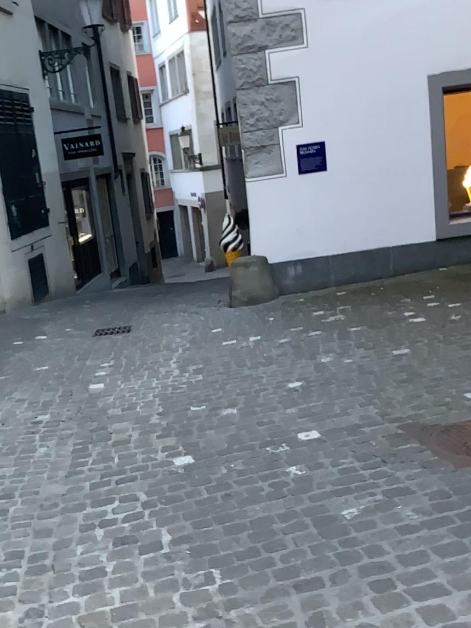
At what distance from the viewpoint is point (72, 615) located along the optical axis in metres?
2.67

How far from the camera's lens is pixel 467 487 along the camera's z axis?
10.4ft

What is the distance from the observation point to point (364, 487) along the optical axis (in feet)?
10.9

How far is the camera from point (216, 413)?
4.66 meters

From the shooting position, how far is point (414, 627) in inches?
91.5

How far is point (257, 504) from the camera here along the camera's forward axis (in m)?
3.33

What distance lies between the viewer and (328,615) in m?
2.46

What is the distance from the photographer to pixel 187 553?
300cm

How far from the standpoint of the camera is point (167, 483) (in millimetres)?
3705
